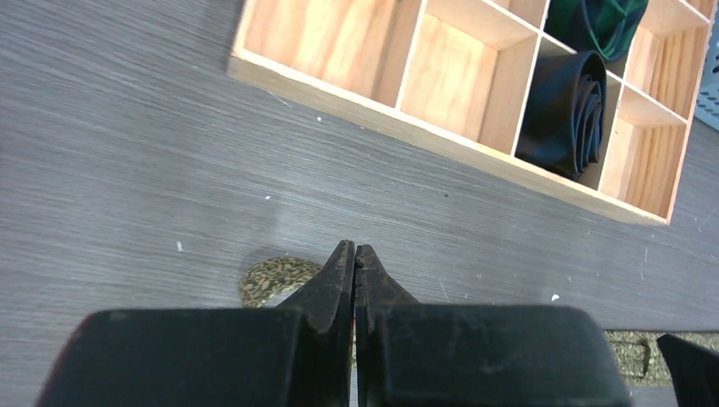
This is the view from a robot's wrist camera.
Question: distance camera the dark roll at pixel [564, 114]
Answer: 28.6 centimeters

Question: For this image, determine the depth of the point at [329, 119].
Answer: 28.8 centimeters

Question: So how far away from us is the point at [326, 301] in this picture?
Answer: 8.5 centimeters

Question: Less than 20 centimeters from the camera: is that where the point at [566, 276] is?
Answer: no

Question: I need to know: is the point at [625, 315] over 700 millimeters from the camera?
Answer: no

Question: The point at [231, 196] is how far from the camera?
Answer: 26.4 centimeters

